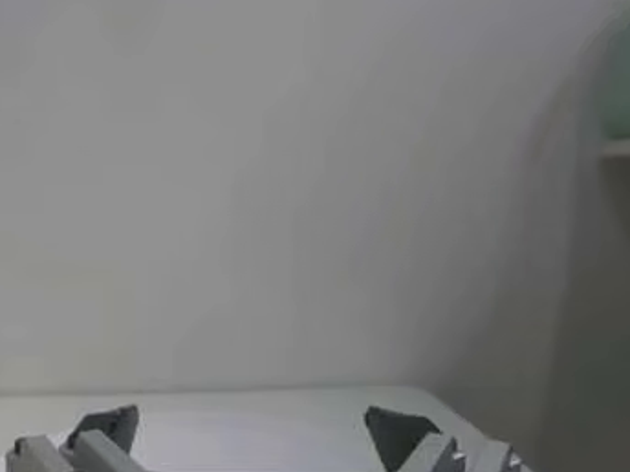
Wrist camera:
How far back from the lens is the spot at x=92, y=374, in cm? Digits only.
62.2
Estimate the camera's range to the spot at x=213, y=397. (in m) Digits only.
0.638
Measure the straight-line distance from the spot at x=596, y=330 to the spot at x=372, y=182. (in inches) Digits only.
13.5
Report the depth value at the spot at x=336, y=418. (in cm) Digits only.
60.1
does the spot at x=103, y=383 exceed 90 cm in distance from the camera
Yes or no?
no
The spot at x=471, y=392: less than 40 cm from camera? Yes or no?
no
